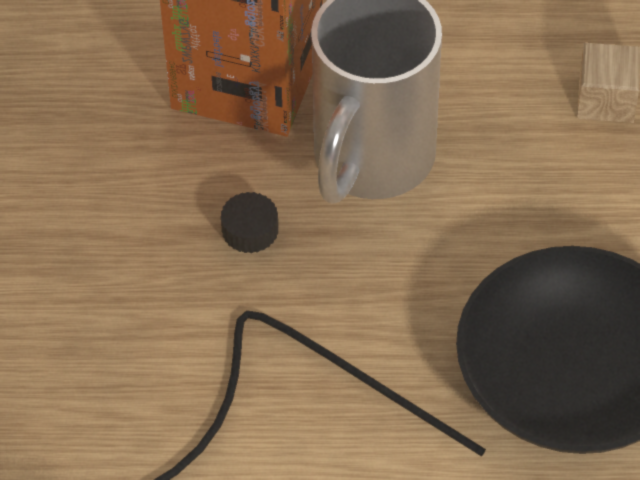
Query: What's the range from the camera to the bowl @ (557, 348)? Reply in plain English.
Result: The depth is 1.21 metres.
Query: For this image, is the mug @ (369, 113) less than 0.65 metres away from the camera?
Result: No.
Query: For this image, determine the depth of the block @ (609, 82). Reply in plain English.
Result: Depth: 1.28 metres.
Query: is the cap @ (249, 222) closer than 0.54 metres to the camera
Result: No.
